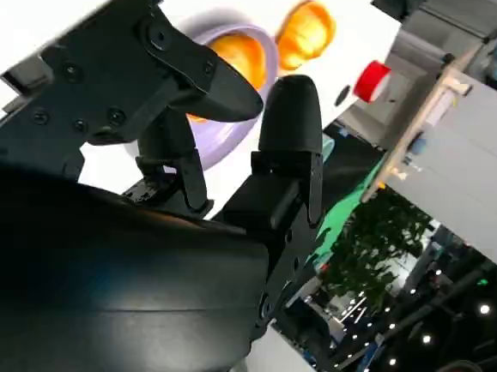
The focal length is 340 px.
> How much jaw opening does the red knob at x=371, y=81 require?
roughly 0.094 meters
